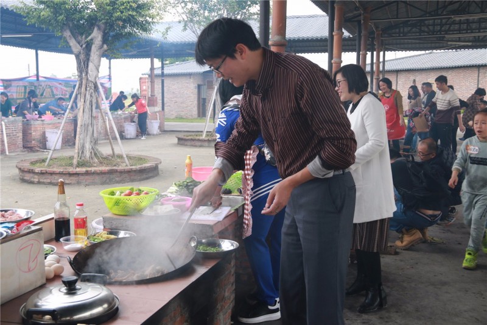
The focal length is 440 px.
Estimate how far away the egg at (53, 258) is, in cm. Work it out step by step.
Opposite edges: (46, 257), (60, 260)
Actual size ~ 7.8 cm
Size in pixels = sqrt((60 - 46)**2 + (260 - 257)**2) = 14 px
Distance = focal length * actual size / size in pixels = 440 * 7.8 / 14 = 245.1 cm
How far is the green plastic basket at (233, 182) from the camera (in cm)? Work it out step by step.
Opposite edges: (236, 171), (236, 194)
Actual size ~ 21.1 cm
Size in pixels = 194 - 171 = 23 px
Distance = focal length * actual size / size in pixels = 440 * 21.1 / 23 = 403.7 cm
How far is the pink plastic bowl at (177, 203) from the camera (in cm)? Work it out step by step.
Opposite edges: (161, 199), (190, 206)
Actual size ~ 22.3 cm
Size in pixels = sqrt((190 - 161)**2 + (206 - 199)**2) = 30 px
Distance = focal length * actual size / size in pixels = 440 * 22.3 / 30 = 327.1 cm
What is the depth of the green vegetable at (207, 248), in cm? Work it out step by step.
Opposite edges: (196, 247), (222, 250)
Actual size ~ 16.0 cm
Size in pixels = sqrt((222 - 196)**2 + (250 - 247)**2) = 26 px
Distance = focal length * actual size / size in pixels = 440 * 16.0 / 26 = 270.8 cm
